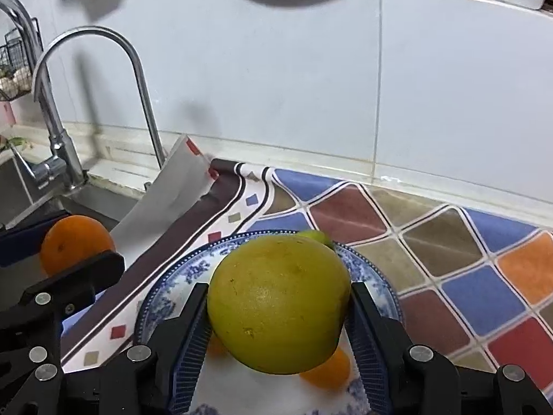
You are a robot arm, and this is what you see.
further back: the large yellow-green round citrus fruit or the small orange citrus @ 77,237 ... The small orange citrus.
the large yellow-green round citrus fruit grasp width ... 4.4 centimeters.
